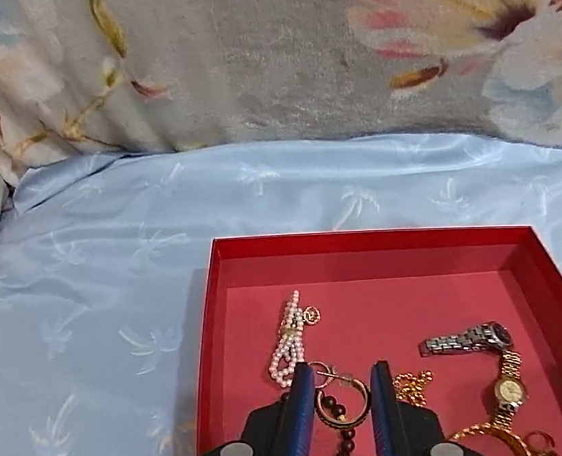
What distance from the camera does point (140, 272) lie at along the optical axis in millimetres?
321

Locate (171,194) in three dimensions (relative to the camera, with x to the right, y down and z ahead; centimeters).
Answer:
(-10.0, -3.1, 37.4)

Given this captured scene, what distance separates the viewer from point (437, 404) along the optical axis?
229mm

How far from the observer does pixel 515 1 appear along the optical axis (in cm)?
27.7

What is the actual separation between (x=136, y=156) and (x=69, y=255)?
0.148 meters

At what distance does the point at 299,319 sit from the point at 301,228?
0.091 m

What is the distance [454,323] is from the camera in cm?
27.6

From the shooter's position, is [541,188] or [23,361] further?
[541,188]

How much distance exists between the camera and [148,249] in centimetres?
33.4

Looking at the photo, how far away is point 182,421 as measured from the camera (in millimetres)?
232

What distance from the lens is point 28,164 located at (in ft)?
1.462

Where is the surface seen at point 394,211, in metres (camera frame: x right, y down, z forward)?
(0.094, -0.015, 0.339)

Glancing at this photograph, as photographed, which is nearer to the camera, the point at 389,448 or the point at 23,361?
the point at 389,448

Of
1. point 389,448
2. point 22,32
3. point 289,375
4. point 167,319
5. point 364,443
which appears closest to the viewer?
point 389,448

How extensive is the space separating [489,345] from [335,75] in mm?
268

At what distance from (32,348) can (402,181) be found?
345 millimetres

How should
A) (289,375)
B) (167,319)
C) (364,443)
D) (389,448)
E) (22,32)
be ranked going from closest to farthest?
1. (389,448)
2. (364,443)
3. (289,375)
4. (167,319)
5. (22,32)

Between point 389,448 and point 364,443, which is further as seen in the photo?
point 364,443

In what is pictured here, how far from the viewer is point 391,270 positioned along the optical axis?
305 mm

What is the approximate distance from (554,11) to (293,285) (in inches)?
12.89

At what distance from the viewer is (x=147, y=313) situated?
29.7 centimetres

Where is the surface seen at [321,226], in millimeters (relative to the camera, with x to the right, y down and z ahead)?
(33, -1, 340)

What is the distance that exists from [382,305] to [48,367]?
0.251 metres
